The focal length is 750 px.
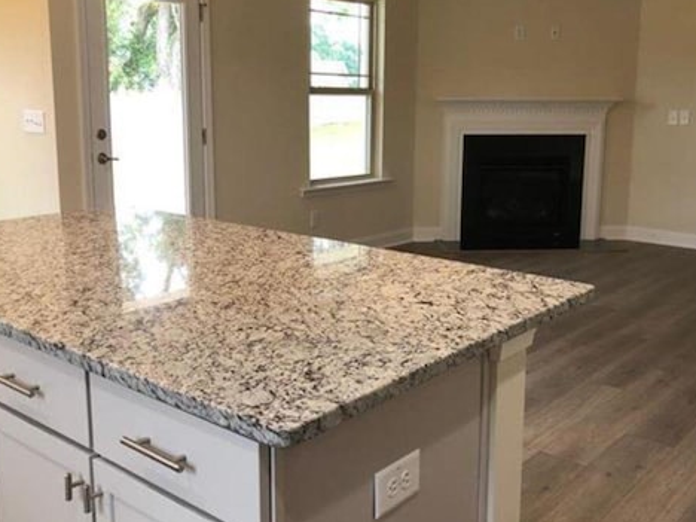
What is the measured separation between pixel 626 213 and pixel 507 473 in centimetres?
575

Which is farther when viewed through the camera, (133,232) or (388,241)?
(388,241)

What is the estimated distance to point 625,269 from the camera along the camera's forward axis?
18.8 feet

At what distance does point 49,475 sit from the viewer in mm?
1549

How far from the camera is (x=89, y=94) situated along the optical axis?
13.8ft

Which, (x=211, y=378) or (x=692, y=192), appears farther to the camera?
(x=692, y=192)

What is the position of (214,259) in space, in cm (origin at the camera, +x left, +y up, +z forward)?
(36, 0, 206)

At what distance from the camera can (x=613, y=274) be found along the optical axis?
559cm

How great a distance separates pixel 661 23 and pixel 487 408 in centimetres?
588

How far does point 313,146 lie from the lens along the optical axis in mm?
5750

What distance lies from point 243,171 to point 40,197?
1.36 meters

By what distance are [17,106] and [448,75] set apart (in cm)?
355

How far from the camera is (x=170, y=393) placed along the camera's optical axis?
1.17 meters

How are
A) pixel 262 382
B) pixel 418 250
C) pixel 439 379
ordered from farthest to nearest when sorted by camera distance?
pixel 418 250 → pixel 439 379 → pixel 262 382

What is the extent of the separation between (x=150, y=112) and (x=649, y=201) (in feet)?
14.8

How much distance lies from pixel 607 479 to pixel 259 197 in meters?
3.32

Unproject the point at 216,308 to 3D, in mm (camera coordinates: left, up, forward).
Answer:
(276, -100, 1592)

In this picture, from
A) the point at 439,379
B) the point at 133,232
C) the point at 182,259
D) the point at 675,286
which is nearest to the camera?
the point at 439,379

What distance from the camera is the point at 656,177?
6.61 meters

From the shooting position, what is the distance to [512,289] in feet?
5.61

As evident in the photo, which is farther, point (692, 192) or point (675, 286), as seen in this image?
point (692, 192)

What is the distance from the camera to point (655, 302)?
4.83 meters

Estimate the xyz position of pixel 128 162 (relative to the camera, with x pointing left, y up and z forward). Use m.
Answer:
(1.30, 0.59, 4.49)
